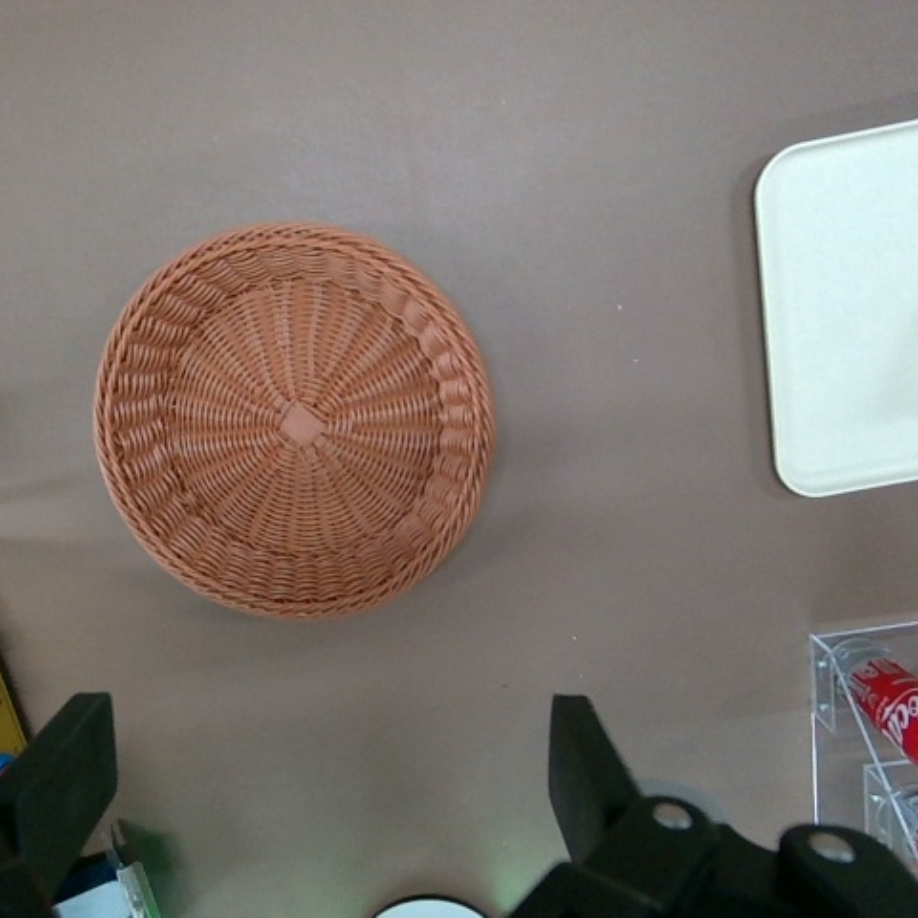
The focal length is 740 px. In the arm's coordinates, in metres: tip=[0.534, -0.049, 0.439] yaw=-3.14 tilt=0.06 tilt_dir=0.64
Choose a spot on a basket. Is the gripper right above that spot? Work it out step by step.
Basket: pixel (293, 421)
Where the gripper would land: (402, 425)
Offset right in the picture ≈ -0.087 m
Offset up in the picture ≈ 0.002 m
Picture right, in the arm's axes = (cos(yaw), sin(yaw)) = (cos(-3.14), sin(-3.14)) = (-1.000, -0.002)
Picture up, in the arm's axes = (-sin(yaw), cos(yaw)) = (0.002, -1.000)
Move = offset right · picture right + offset up · picture up = -0.087 · (-1.000, -0.002) + 0.002 · (0.002, -1.000) = (0.087, -0.002) m
New position = tip + move = (0.534, -0.049) + (0.087, -0.002) = (0.621, -0.051) m
Length of the move = √(0.087² + (-0.002)²) = 0.087 m
Lined up (within 0.02 m)? 0.087 ≥ 0.02, so no
